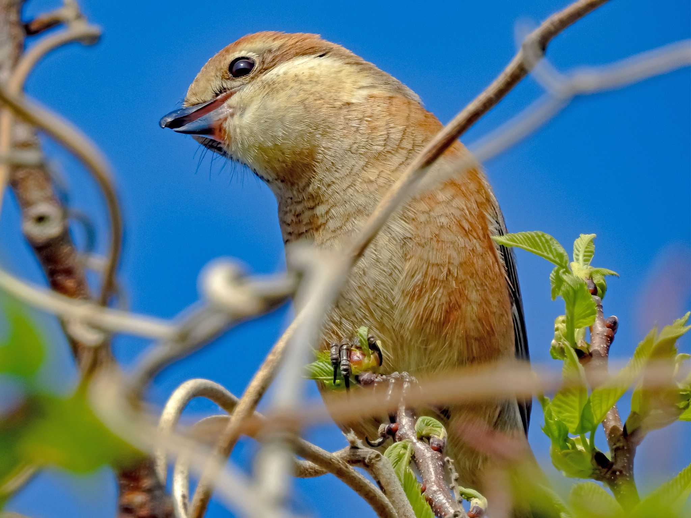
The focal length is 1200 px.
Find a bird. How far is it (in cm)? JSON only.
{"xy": [336, 191], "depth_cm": 23.0}
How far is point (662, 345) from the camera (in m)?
0.156
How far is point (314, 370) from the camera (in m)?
0.185
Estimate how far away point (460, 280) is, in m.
0.223
